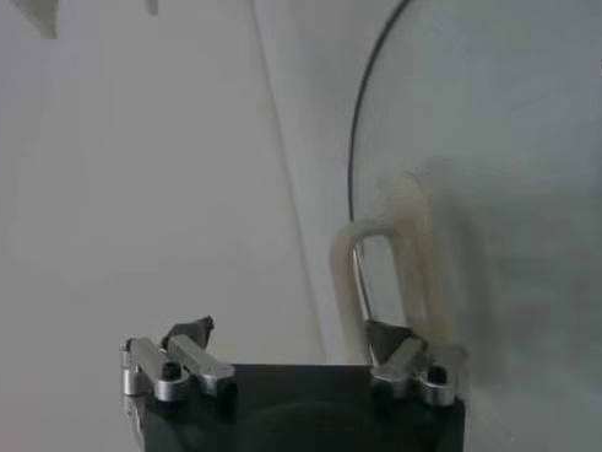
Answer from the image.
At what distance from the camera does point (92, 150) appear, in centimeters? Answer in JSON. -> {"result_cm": 47.0}
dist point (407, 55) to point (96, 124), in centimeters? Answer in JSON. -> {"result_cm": 39.4}
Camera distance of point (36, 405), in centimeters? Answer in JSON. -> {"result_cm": 45.0}
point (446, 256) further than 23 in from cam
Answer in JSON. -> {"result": false}
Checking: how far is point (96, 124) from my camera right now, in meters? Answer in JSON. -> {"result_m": 0.471}
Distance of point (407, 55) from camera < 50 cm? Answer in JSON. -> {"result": true}
